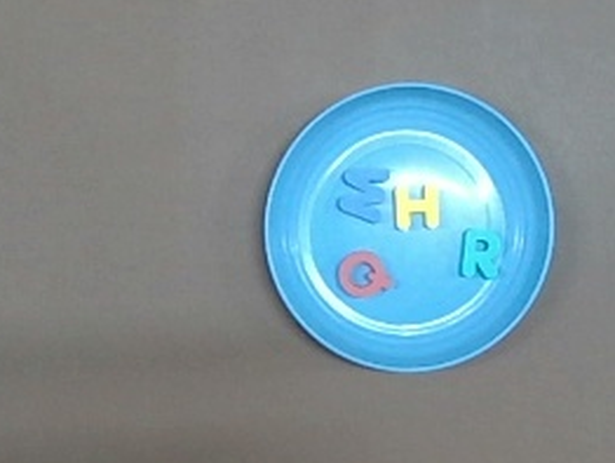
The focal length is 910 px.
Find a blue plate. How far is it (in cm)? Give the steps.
Position in the image: (411, 210)
Edges: (266, 227), (555, 227)
Apparent size = 555 − 266 = 289 px
Real size ≈ 19.8 cm
Depth = focal length × real size ÷ apparent size = 910 × 19.8 ÷ 289 = 62.3 cm
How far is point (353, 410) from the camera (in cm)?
65.7
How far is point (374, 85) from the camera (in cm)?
64.1
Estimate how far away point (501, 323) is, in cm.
62.9
